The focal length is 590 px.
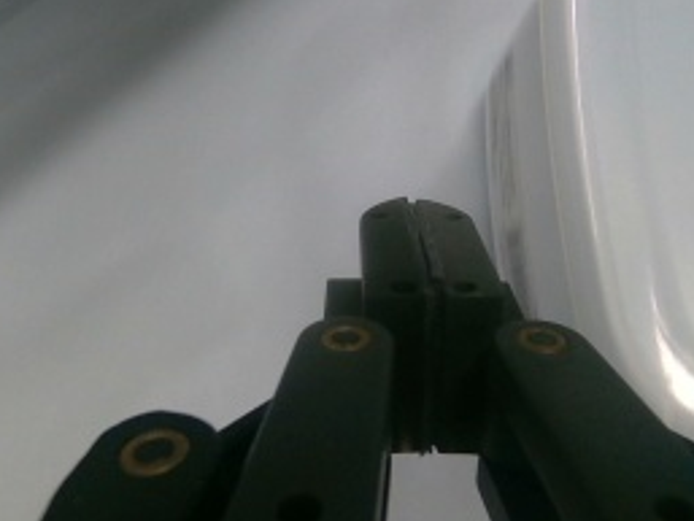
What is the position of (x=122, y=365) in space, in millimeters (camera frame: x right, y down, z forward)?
(-56, 26, 148)

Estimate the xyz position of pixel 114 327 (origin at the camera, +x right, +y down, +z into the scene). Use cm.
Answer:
(-5.8, 1.7, 14.9)

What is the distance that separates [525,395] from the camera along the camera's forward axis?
67 millimetres

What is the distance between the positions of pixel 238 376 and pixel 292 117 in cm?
7.1

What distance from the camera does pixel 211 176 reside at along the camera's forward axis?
6.17 inches

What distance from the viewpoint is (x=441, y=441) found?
0.283ft

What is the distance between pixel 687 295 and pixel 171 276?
13.3 centimetres

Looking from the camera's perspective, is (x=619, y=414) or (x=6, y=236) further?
(x=6, y=236)

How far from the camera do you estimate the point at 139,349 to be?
149mm

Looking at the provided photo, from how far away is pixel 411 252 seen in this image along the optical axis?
3.86 inches

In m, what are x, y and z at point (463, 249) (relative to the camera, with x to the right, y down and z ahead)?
(0.020, -0.002, 0.098)

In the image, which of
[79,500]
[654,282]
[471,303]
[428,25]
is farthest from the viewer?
[428,25]

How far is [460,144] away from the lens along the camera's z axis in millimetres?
163

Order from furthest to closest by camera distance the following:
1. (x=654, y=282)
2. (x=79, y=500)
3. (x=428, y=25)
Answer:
1. (x=428, y=25)
2. (x=654, y=282)
3. (x=79, y=500)

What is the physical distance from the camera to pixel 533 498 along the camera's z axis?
67 mm

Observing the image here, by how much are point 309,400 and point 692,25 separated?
172 millimetres

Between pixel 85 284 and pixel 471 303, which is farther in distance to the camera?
pixel 85 284

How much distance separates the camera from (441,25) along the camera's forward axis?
16.8cm

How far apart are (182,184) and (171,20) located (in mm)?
47

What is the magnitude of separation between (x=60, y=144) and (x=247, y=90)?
50 millimetres

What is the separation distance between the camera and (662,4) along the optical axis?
17.1 centimetres

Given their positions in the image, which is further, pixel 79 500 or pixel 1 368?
pixel 1 368

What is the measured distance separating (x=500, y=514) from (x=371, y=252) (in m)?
0.044
